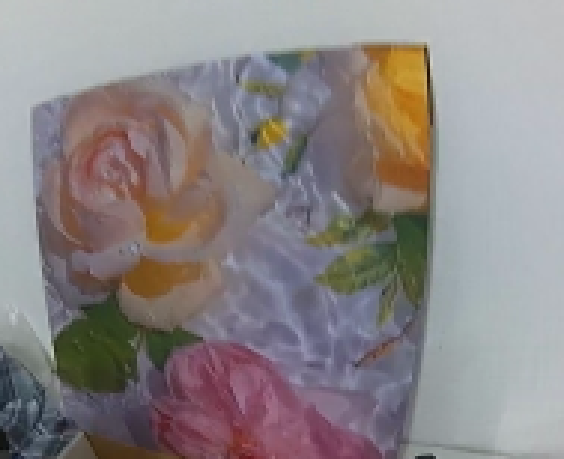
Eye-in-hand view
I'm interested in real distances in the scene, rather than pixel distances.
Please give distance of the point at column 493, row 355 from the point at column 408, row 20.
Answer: Around 23cm.
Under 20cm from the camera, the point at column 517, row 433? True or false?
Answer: False.
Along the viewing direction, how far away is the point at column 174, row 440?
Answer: Around 29cm.
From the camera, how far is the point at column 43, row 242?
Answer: Around 32cm.
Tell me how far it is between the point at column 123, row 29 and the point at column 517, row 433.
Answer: Around 42cm.
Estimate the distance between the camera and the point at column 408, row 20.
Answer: Around 23cm.
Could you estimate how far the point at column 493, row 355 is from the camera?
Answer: Around 28cm.
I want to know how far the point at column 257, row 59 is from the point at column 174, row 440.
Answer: Around 27cm.
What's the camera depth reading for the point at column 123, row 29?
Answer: Around 28cm.
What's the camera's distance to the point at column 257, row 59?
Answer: Around 24cm.
